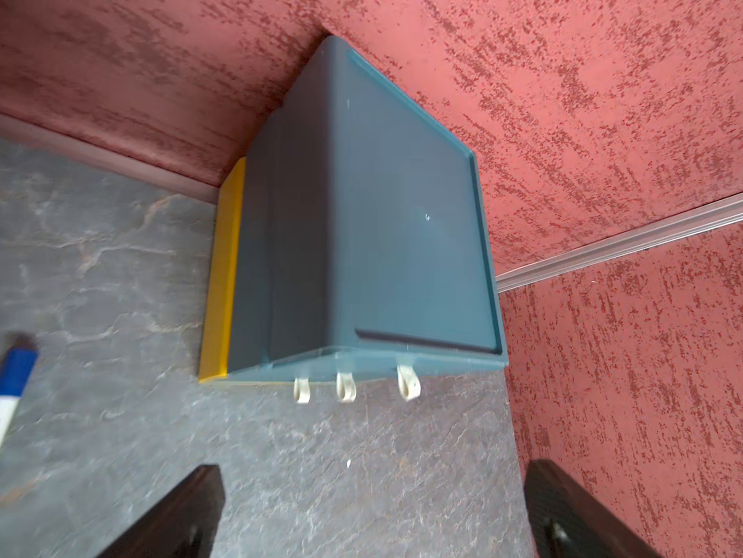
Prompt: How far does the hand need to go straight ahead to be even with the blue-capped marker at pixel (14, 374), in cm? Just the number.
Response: 11.9

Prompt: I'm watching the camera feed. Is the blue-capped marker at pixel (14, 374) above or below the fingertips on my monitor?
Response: above

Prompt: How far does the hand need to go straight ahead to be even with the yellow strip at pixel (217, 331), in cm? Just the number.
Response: 18.1

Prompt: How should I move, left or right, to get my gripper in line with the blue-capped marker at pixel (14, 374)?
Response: left

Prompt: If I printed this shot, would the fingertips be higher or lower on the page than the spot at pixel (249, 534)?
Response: higher

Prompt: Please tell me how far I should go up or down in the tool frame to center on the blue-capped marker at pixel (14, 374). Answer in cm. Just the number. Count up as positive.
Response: -6.5

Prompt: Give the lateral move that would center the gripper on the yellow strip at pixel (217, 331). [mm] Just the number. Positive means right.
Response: -138

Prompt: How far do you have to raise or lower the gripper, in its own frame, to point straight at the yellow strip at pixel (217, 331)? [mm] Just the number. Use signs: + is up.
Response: -72

